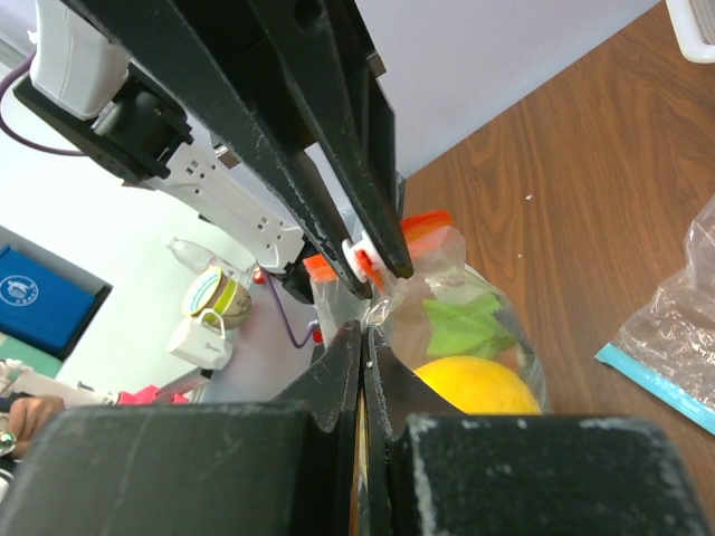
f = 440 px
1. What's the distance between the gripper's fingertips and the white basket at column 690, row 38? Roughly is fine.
36 centimetres
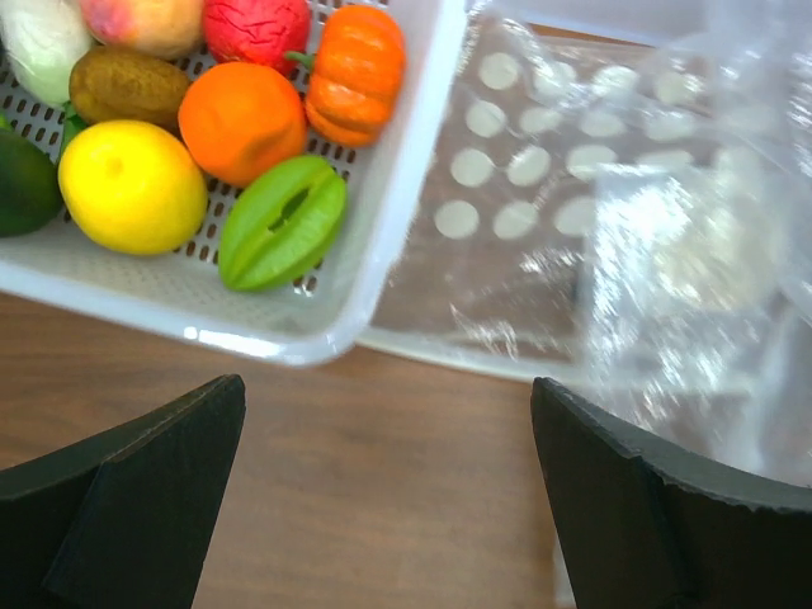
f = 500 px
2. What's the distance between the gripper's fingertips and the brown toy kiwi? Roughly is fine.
27 centimetres
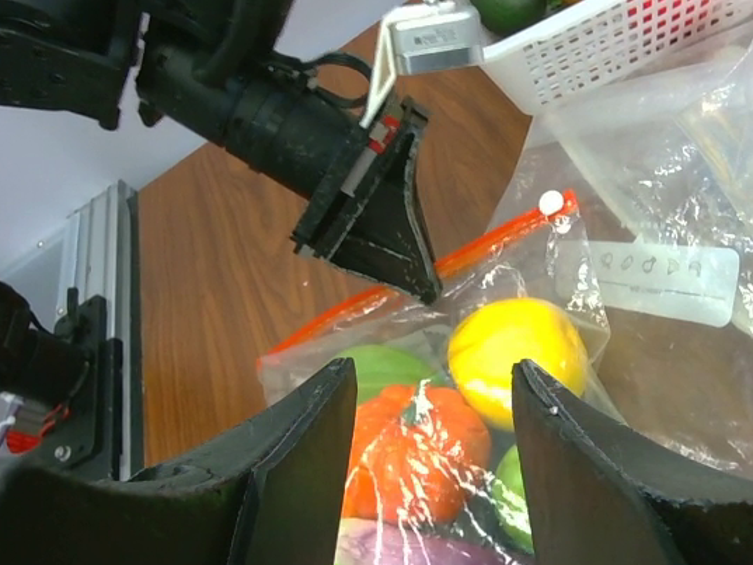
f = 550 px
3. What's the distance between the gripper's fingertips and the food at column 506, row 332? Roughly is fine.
16 centimetres
